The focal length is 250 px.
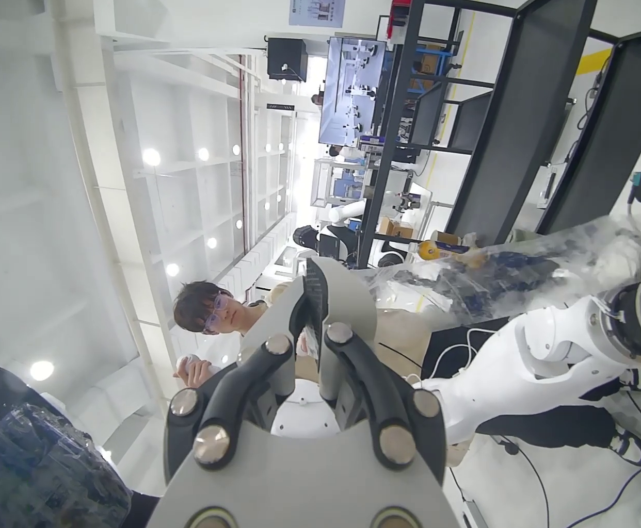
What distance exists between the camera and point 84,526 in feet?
0.592

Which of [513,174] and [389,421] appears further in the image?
[513,174]

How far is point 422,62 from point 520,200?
3.429 metres

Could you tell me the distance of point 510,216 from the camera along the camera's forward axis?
59.0 cm

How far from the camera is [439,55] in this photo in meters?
2.919

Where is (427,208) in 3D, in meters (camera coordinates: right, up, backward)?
(0.686, 0.338, -1.609)

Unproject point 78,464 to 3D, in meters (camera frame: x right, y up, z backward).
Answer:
(-0.218, -0.181, -0.201)

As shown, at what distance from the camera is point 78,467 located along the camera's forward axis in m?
0.199

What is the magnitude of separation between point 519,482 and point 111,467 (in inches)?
64.21

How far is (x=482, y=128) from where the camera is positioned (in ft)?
2.528

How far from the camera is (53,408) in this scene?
0.227 metres

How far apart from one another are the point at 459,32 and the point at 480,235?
11.942ft

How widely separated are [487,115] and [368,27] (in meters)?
3.002

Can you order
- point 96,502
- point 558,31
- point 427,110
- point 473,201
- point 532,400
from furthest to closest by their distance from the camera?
1. point 427,110
2. point 473,201
3. point 558,31
4. point 532,400
5. point 96,502

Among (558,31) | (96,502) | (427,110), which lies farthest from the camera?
(427,110)

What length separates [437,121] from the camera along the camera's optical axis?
4.330 ft

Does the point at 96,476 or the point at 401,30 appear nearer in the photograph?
the point at 96,476

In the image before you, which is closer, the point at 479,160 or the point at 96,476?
the point at 96,476

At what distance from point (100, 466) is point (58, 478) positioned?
1.39 inches

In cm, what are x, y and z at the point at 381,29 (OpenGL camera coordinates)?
(69.2, 267.2, -272.9)

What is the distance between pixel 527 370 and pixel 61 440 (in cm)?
49.9

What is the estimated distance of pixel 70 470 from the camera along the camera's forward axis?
0.637ft

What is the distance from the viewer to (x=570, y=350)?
0.860 feet
